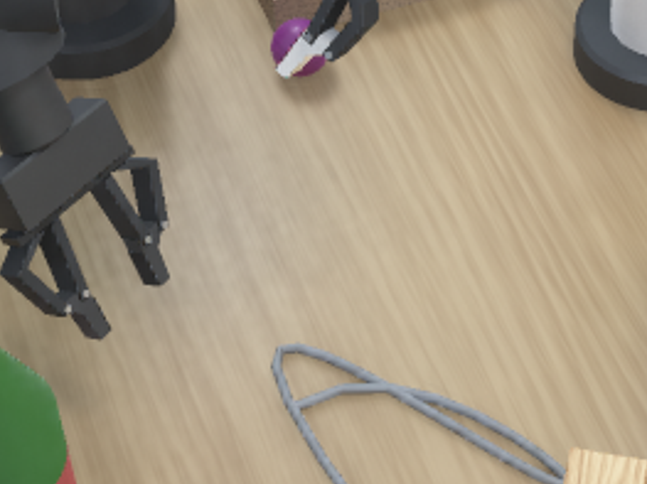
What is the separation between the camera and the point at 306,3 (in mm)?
1489

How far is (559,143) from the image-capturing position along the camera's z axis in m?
1.43

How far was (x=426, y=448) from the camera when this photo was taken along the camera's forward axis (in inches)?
49.76

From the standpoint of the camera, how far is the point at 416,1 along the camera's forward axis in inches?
60.06

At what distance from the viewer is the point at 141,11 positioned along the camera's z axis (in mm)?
1482

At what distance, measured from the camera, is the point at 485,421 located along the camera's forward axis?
49.90 inches

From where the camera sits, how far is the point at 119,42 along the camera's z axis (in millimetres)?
1465
